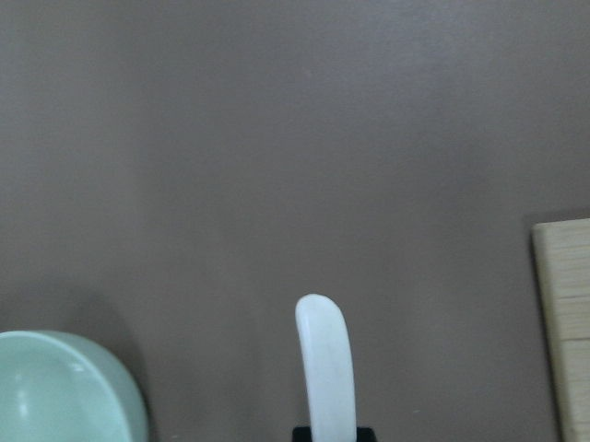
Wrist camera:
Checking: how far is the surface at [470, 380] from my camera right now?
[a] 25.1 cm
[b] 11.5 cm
a

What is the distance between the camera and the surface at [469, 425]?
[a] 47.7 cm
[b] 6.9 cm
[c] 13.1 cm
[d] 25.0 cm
d

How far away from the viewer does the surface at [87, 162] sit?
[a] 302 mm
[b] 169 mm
a

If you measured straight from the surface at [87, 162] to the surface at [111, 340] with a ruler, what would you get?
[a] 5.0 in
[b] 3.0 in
a

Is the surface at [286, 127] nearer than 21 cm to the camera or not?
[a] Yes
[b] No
b

